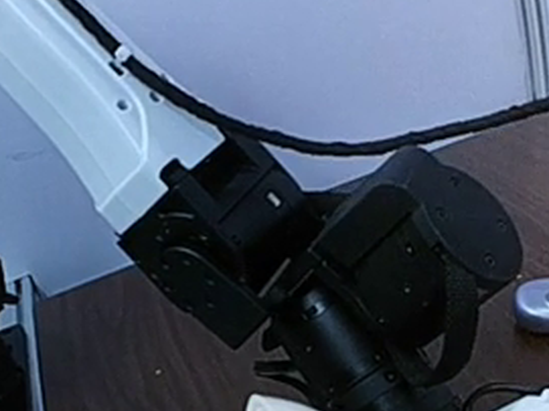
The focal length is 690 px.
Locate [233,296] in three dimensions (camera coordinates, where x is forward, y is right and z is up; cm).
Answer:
(30.2, -1.8, -4.0)

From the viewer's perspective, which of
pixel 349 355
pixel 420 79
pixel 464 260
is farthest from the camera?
pixel 420 79

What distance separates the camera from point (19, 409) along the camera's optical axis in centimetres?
52.0

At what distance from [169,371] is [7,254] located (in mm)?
305

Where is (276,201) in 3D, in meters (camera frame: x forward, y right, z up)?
(0.323, 0.001, 0.002)

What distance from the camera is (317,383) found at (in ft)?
1.026

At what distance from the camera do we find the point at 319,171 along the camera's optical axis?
822 millimetres

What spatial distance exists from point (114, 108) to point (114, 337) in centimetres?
36.4

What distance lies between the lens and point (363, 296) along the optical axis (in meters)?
0.288

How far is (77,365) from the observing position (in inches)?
22.94

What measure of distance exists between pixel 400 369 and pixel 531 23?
72.2 centimetres

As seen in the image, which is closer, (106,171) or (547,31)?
(106,171)

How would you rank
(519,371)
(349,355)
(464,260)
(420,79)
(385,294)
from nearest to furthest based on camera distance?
(464,260)
(385,294)
(349,355)
(519,371)
(420,79)

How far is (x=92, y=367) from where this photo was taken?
0.574 m

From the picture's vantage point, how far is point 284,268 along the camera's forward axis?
1.026 ft

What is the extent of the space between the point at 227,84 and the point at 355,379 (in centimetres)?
52.1

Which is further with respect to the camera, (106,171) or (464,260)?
(106,171)

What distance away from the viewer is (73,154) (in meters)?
0.314

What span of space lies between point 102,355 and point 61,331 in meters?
0.075

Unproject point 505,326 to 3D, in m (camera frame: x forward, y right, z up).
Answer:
(0.509, 0.181, -0.088)

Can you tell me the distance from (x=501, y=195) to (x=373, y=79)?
227 mm

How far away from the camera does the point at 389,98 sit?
0.846 meters

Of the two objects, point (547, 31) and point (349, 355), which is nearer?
point (349, 355)
